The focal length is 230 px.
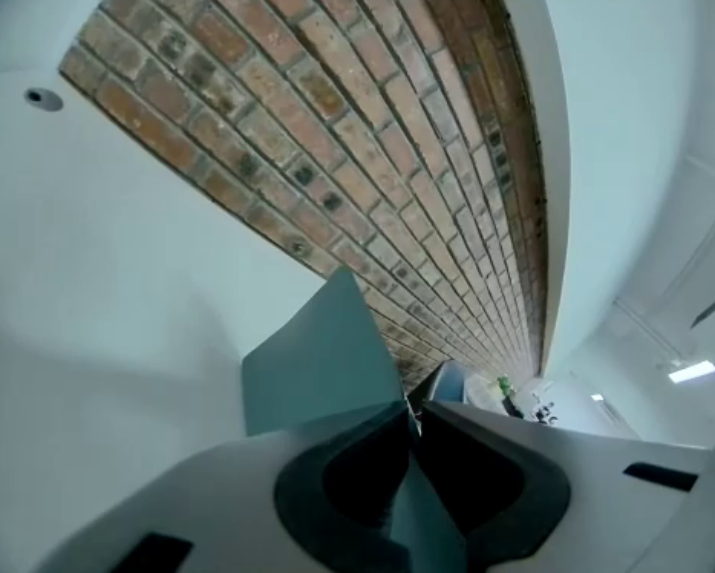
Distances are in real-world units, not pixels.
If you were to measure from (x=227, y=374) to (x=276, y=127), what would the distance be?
0.383 meters

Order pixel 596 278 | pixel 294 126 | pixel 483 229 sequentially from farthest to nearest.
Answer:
pixel 596 278, pixel 483 229, pixel 294 126

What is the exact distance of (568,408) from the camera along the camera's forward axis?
322.6 cm

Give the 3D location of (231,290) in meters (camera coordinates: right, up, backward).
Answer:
(-0.169, -0.005, -0.306)

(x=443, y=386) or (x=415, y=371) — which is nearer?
(x=443, y=386)

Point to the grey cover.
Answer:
(311, 357)

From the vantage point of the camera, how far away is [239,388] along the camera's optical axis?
0.698 ft

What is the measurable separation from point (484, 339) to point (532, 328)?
2.275 feet

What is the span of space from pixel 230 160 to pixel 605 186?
1069mm

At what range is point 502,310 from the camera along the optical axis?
106.9 centimetres

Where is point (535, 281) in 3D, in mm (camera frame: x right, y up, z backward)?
(937, 33, -1004)

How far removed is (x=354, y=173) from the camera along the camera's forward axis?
0.452 meters

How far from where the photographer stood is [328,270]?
0.584 meters

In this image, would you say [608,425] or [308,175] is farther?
[608,425]

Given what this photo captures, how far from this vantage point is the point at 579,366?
129.05 inches

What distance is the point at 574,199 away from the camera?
476 millimetres

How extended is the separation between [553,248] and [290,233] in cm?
97.4

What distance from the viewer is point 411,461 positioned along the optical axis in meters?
0.093
